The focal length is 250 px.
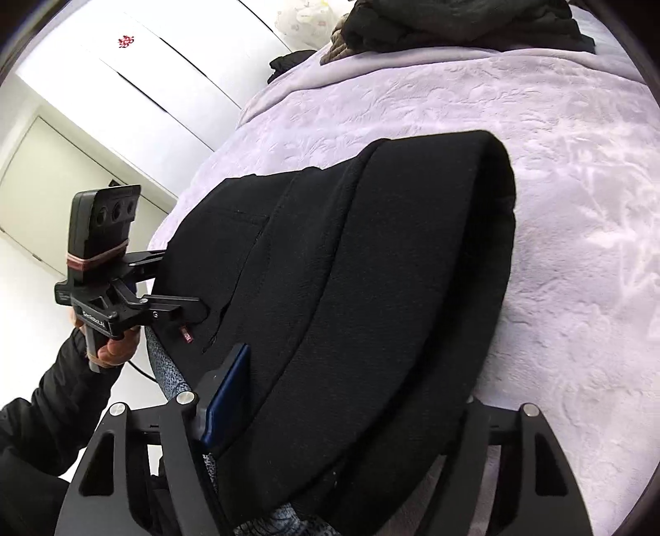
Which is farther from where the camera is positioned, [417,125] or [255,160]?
[255,160]

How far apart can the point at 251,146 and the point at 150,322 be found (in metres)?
0.43

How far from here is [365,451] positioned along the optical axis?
72 mm

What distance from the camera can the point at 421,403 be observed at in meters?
0.07

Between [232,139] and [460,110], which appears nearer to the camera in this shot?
[460,110]

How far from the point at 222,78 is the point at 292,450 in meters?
1.99

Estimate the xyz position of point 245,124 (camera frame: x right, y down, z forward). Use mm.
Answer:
(-244, -494, 651)

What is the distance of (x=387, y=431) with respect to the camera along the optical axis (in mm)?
72

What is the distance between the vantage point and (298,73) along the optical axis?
0.57 metres

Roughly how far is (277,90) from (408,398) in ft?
2.61

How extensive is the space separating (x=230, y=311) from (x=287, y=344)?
2.54 inches

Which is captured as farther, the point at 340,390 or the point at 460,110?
the point at 460,110

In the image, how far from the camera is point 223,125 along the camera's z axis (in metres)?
1.39

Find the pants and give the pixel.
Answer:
(371,269)

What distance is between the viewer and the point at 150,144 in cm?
113.5

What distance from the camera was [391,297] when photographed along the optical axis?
78 millimetres

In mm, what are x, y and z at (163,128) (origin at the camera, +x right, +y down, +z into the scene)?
(-1012, -981, 1144)

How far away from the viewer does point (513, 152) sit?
0.429 feet
